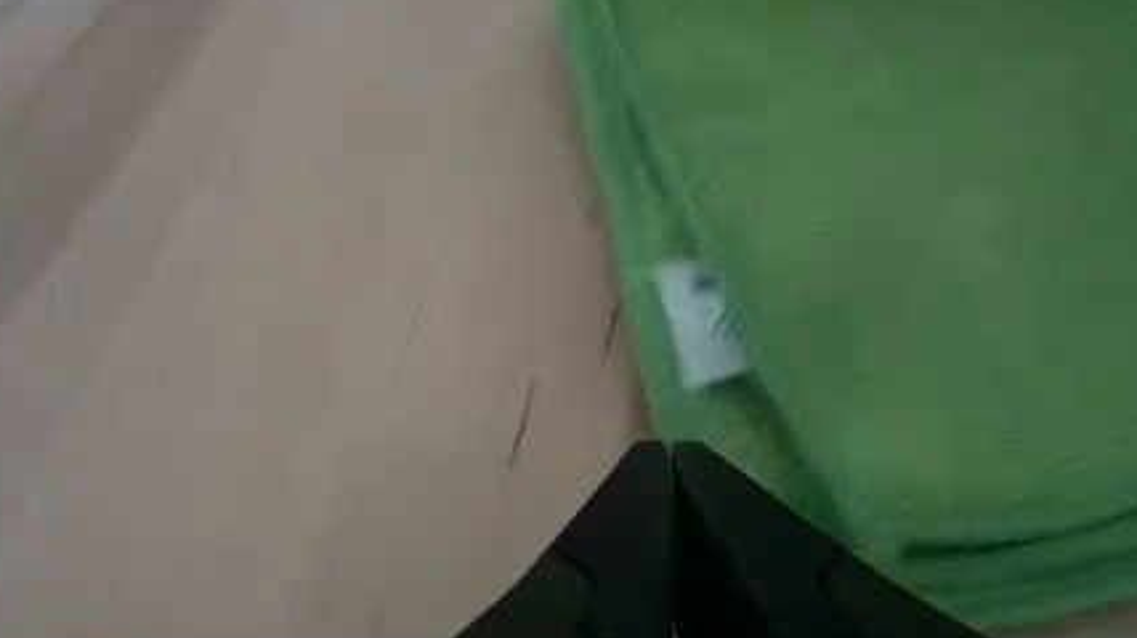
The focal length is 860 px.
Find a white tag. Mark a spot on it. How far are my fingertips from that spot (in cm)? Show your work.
Where the fingertips would meet: pixel (683, 496), depth ≈ 11.0 cm
White tag: pixel (697, 328), depth ≈ 13.4 cm
Ahead = object depth - fingertip depth = 13.4 - 11.0 = 2.4 cm
Right of the fingertips ≈ 0.4 cm
Down from the fingertips ≈ -2.2 cm
Total distance = √(ahead² + right² + down²) = √(2.4² + 0.4² + (-2.2)²) = 3.3 cm
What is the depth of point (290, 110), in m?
0.173
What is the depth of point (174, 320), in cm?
14.4
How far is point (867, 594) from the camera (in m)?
0.067
